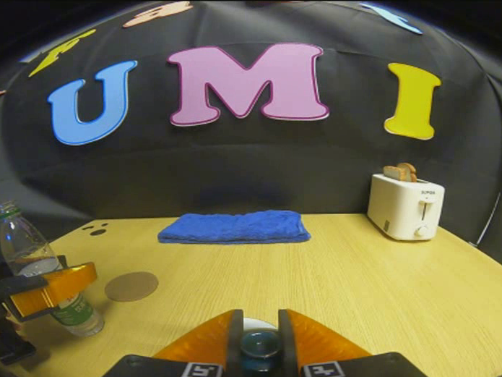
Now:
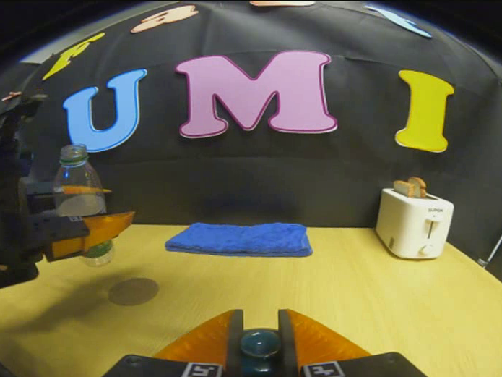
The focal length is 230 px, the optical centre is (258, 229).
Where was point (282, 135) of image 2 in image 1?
[275, 123]
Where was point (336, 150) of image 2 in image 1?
[328, 137]
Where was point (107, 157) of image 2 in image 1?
[93, 148]
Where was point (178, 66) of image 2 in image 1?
[170, 57]
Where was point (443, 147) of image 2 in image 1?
[430, 135]
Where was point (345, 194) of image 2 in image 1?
[337, 180]
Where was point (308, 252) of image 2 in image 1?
[306, 237]
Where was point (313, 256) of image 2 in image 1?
[312, 241]
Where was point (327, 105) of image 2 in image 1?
[319, 94]
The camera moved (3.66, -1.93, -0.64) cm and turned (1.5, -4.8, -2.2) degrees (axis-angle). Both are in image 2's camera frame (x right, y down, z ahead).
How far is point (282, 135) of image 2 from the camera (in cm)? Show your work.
Same point in image 1: (275, 123)
Lens distortion: too large to triangulate
Depth ≈ 54.2 cm
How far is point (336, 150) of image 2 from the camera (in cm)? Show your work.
Same point in image 1: (328, 137)
Lens distortion: too large to triangulate
Depth ≈ 54.3 cm
